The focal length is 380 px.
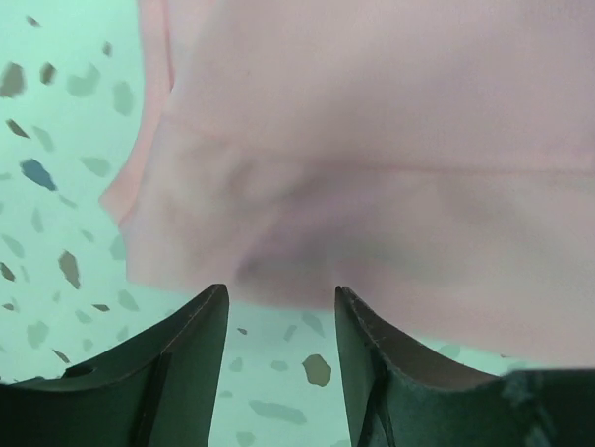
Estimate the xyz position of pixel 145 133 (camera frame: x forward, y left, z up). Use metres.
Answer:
(0.171, 0.068, 0.040)

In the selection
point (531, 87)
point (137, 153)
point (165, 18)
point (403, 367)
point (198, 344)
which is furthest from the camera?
point (137, 153)

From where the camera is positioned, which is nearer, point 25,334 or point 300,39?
point 300,39

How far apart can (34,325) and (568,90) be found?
11.60 inches

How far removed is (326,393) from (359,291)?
6.1 cm

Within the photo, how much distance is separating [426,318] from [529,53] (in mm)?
105

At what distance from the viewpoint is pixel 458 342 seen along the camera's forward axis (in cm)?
16.2

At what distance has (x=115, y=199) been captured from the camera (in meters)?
0.19

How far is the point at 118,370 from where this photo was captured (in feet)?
0.23

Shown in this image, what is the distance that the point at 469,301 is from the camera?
0.507ft

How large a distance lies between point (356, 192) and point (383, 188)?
0.01 m

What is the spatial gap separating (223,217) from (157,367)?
104mm

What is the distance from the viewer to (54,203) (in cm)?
19.9

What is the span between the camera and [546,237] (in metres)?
0.14

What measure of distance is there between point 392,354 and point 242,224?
0.10m

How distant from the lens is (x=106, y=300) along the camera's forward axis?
211 millimetres

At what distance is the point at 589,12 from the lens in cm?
11.5

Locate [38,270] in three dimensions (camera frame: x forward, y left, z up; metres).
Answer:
(0.218, 0.148, -0.027)

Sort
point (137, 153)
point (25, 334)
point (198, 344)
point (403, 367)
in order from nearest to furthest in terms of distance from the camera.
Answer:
point (403, 367) → point (198, 344) → point (137, 153) → point (25, 334)

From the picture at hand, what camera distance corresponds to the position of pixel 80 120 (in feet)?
0.58

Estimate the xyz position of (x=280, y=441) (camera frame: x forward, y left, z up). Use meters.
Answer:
(0.210, 0.009, -0.121)

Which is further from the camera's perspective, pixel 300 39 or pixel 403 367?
pixel 300 39
